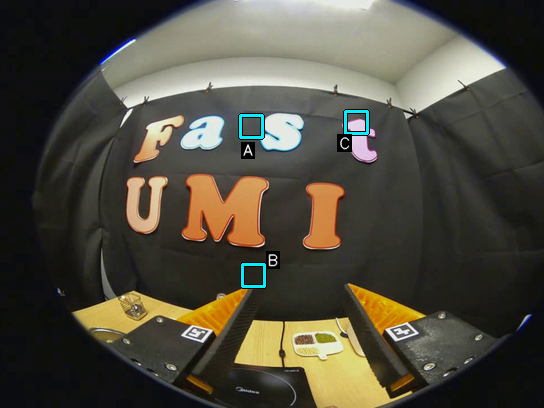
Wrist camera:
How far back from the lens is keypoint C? 75.0 centimeters
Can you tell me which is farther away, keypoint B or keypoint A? keypoint A
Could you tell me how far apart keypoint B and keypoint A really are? 72.6 centimeters
